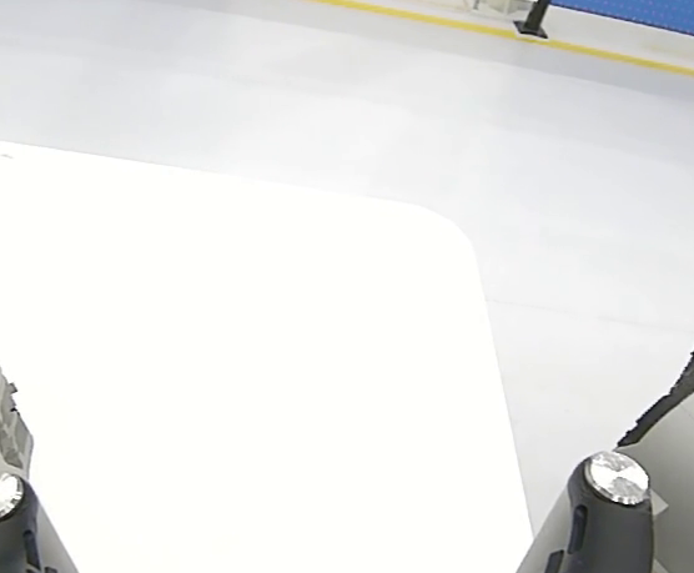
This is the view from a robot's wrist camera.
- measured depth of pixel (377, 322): 37.5 cm
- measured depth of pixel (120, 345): 33.4 cm
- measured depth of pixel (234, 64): 197.9 cm
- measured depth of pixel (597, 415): 126.3 cm
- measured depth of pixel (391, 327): 37.3 cm
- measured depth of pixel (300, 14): 234.4 cm
